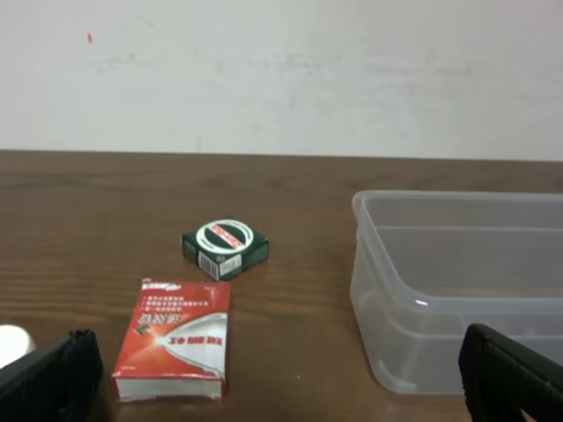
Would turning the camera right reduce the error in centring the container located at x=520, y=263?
Yes

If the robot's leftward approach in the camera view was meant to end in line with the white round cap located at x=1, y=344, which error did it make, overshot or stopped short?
Stopped short

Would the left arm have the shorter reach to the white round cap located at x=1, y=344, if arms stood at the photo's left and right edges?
Yes

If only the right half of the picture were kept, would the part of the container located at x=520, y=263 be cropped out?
No

